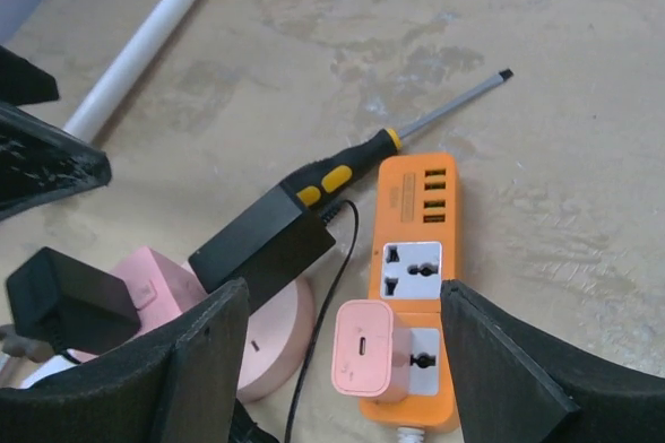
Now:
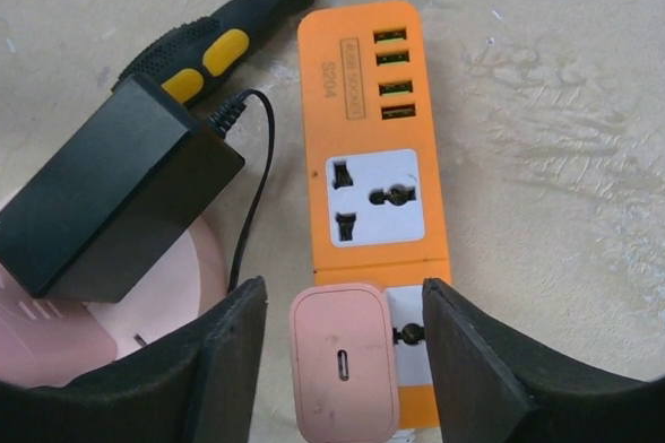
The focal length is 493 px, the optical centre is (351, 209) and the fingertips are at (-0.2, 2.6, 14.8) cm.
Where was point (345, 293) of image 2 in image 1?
[371, 305]
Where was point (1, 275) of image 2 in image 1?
[191, 283]
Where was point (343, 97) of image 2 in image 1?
[400, 208]
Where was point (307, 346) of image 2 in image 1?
[344, 333]
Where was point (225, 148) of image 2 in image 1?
[323, 229]
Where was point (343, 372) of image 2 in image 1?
[361, 350]
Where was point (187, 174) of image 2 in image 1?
[298, 240]
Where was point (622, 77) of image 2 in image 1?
[608, 210]
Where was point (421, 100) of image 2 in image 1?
[449, 212]
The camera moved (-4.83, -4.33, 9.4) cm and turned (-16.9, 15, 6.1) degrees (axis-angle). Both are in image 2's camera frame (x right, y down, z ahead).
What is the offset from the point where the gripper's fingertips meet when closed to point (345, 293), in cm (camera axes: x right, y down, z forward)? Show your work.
Match in image 1: (371, 305)
Lens distortion: small
With the camera's turn undone = (371, 305) rotated by (16.9, -15, -6.1) degrees = (242, 162)
Disparity in y = 162 − 293 = -131 px
Pixels from centre = 162 − 209 = -47 px
Depth = (focal length × move down − pixels from centre × move ahead) ÷ disparity = (493 × (-4.33) − (-47) × 9.4) ÷ (-131) = (-2134.69 − (-441.8)) ÷ (-131) = -1692.89 ÷ (-131) = 12.9 cm
Right of the camera = (x − centre x) × depth ÷ focal length = (345 − 351) × 12.9 ÷ 493 = -0.2 cm
Down from the camera = (y − centre y) × depth ÷ focal length = (293 − 209) × 12.9 ÷ 493 = 2.2 cm
From the fingertips = (right, down, depth) − fingertips = (-0.2, 2.2, 12.9) − (-0.2, 2.6, 14.8) = (0.0, -0.4, -1.9) cm
If I closed now, would that point be between the fingertips? maybe
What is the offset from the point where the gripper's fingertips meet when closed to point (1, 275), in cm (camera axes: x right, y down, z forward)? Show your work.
Match in image 1: (191, 283)
Lens distortion: small
With the camera's turn undone = (191, 283) rotated by (16.9, -15, -6.1) degrees = (34, 162)
Disparity in y = 162 − 275 = -113 px
Pixels from centre = 162 − 209 = -47 px
Depth = (focal length × move down − pixels from centre × move ahead) ÷ disparity = (493 × (-4.33) − (-47) × 9.4) ÷ (-113) = (-2134.69 − (-441.8)) ÷ (-113) = -1692.89 ÷ (-113) = 15.0 cm
Right of the camera ≈ -10.8 cm
Down from the camera ≈ 2.0 cm
From the fingertips = (right, down, depth) − fingertips = (-10.8, 2.0, 15.0) − (-0.2, 2.6, 14.8) = (-10.6, -0.6, 0.2) cm
If I closed now, would that point be between the fingertips? no
